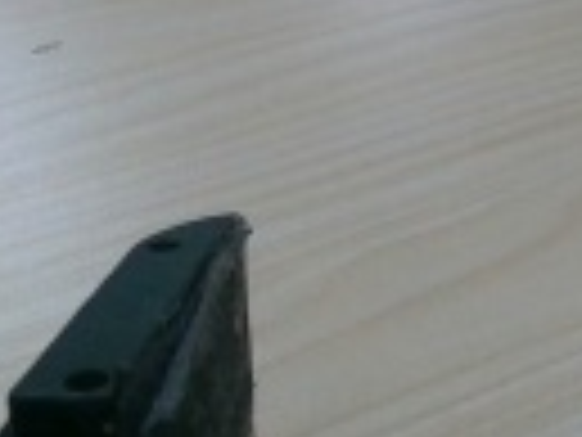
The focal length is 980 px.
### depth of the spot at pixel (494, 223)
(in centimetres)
21.2

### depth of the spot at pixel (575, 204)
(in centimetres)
21.7

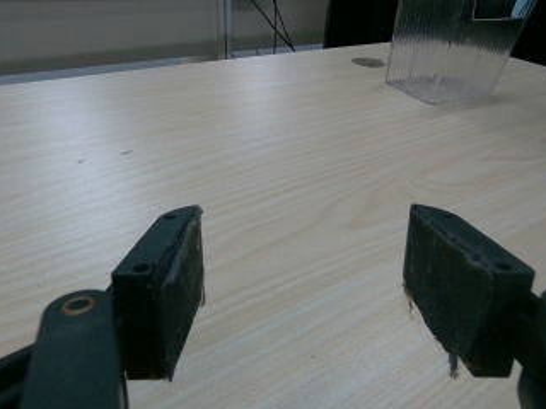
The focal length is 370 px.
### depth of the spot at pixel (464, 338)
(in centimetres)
7.5

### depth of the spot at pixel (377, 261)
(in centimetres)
19.9

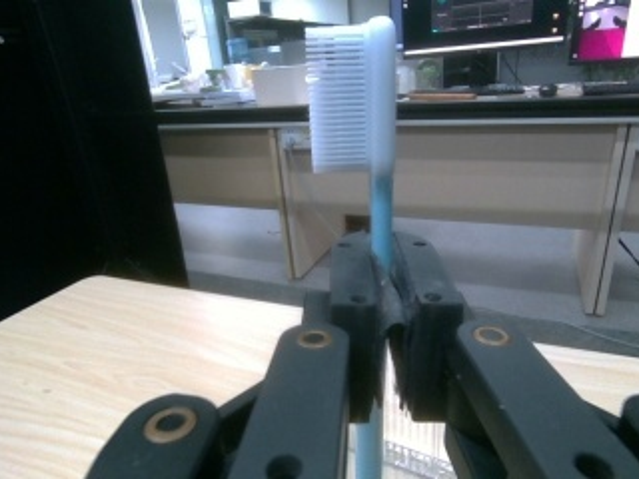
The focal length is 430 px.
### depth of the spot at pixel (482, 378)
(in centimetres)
6.3

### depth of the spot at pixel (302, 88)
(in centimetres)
160.9

